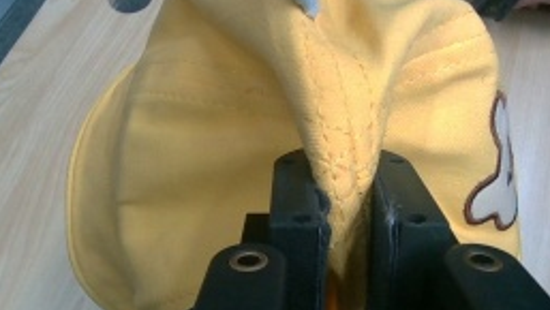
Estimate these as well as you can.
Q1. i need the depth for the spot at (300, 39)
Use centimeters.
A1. That's 9.5 centimeters.

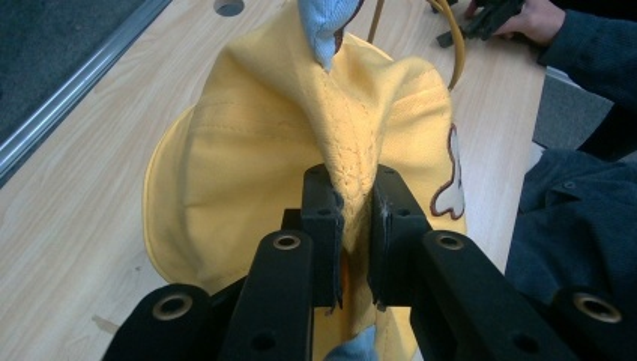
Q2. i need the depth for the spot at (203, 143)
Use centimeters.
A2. That's 14.5 centimeters.

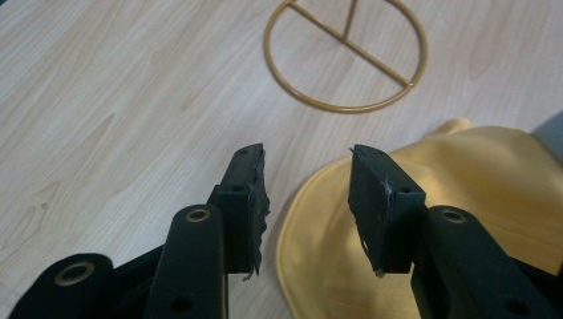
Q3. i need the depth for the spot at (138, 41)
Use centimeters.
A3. That's 29.3 centimeters.

